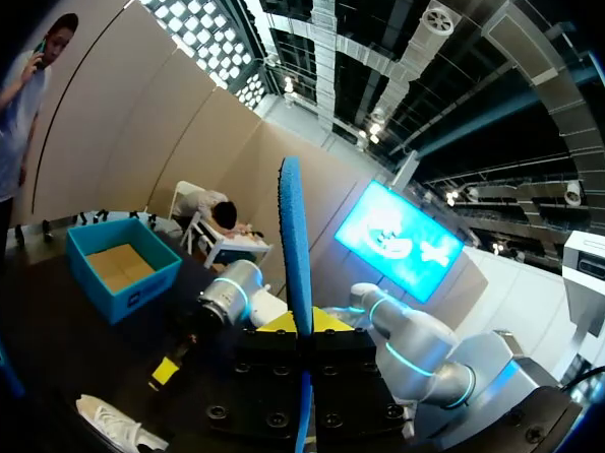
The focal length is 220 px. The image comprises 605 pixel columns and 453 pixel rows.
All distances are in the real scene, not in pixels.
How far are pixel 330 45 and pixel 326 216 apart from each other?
152.30 inches

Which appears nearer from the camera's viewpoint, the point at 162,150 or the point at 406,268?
the point at 406,268

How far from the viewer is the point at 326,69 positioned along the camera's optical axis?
4301 mm

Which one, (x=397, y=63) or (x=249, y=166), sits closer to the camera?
(x=249, y=166)

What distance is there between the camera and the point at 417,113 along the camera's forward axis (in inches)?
182.87

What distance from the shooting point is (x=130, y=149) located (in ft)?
4.836

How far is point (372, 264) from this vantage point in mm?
1810

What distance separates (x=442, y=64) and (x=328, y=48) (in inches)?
95.22

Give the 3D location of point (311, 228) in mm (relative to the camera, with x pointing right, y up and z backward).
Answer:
(99, -17, -2325)

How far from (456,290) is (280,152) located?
8.784ft

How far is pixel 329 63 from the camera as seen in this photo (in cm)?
398.3

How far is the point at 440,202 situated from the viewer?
7299mm

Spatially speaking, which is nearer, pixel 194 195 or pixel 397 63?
pixel 194 195

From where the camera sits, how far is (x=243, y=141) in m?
2.570

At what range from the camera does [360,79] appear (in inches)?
184.63

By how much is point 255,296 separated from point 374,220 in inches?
60.78

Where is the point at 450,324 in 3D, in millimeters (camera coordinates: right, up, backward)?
(1865, -1249, -2033)
